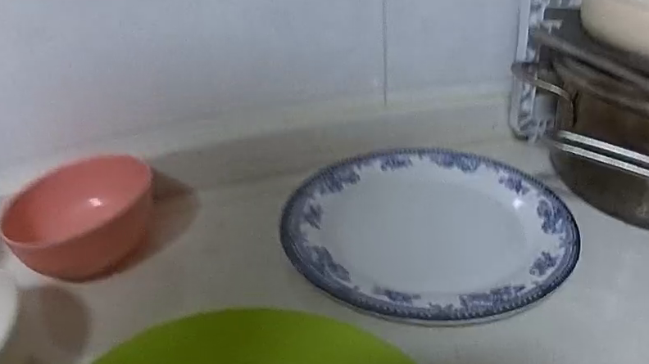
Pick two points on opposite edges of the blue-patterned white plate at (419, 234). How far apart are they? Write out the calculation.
Real size: about 21.4 cm
Edge pixels: (281, 235), (578, 235)
Size in pixels = 578 - 281 = 297 px
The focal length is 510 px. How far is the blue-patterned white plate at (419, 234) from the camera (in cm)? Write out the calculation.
Depth = focal length * real size / size in pixels = 510 * 21.4 / 297 = 36.7 cm
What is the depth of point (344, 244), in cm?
36.2
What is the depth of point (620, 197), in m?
0.367
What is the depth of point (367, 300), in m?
0.299
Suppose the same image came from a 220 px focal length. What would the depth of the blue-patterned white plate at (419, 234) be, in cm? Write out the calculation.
Depth = focal length * real size / size in pixels = 220 * 21.4 / 297 = 15.9 cm
